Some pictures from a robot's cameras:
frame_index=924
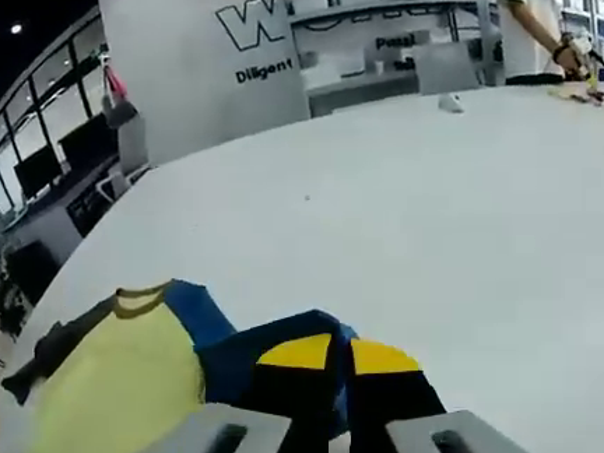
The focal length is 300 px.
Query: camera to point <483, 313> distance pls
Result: approx. 24.6 centimeters
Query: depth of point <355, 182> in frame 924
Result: approx. 54.1 centimeters
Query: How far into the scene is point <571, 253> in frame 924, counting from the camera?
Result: approx. 24.5 centimeters
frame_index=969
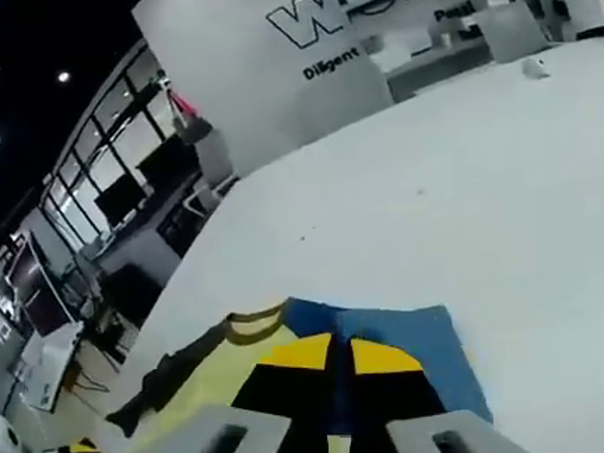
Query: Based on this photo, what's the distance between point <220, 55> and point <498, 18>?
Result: approx. 234.7 centimeters
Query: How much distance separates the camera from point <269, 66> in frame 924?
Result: approx. 234.8 centimeters
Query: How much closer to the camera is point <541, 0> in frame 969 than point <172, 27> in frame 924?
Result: 101.3 centimeters
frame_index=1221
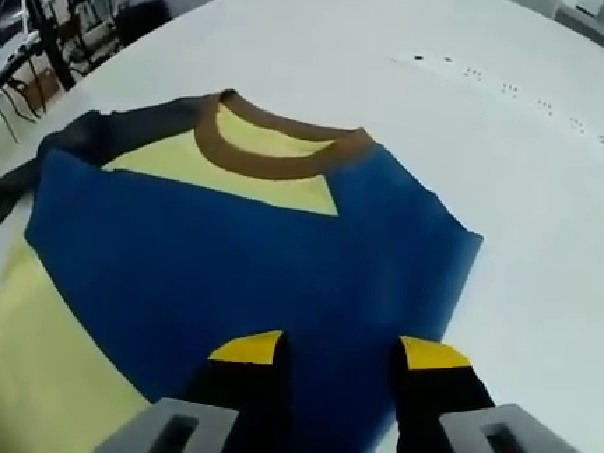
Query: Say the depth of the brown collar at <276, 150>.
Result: approx. 19.3 centimeters
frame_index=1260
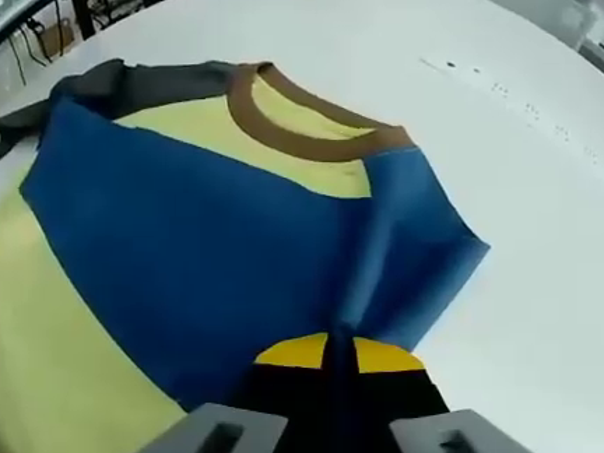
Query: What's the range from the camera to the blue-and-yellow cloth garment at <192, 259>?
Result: approx. 13.6 centimeters
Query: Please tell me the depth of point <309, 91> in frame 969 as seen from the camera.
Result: approx. 248.1 centimeters
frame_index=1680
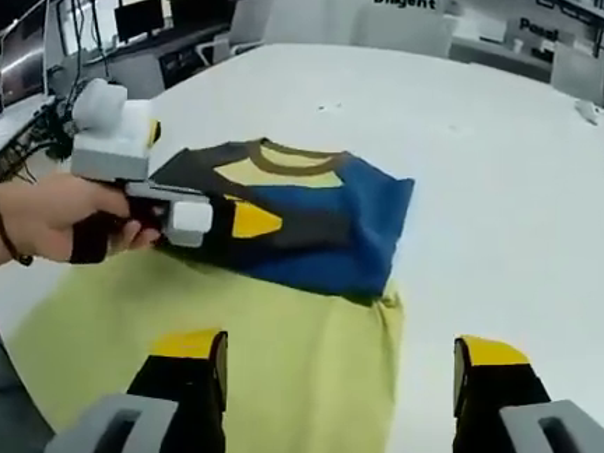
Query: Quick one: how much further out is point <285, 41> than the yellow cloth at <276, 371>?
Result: approx. 223.2 centimeters
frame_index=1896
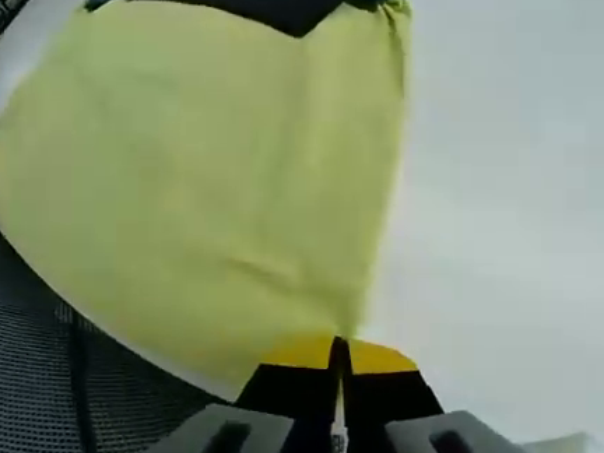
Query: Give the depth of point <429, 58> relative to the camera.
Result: approx. 14.8 centimeters
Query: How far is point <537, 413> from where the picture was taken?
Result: approx. 10.4 centimeters
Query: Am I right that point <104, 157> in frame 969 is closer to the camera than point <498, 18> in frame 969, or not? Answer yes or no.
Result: no
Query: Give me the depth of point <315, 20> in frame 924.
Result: approx. 196.9 centimeters
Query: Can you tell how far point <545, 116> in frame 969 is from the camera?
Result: approx. 40.1 centimeters
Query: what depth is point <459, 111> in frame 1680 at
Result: approx. 47.8 centimeters
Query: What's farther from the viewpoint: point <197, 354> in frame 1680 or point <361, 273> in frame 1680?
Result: point <361, 273> in frame 1680
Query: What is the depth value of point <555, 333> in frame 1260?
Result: approx. 11.7 centimeters
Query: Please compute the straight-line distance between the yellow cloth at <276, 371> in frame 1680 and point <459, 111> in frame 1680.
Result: approx. 53.8 centimeters
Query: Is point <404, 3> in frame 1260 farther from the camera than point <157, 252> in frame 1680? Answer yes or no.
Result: yes
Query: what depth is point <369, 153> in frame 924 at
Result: approx. 63.7 centimeters
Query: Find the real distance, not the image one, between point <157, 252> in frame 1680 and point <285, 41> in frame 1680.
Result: approx. 279.5 centimeters
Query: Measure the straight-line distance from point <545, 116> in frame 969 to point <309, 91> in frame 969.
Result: approx. 235.2 centimeters
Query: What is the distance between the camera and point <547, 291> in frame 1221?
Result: approx. 12.2 centimeters
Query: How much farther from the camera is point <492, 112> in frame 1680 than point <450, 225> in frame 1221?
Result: 33.1 centimeters
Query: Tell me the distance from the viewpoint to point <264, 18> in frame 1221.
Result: approx. 35.7 centimeters
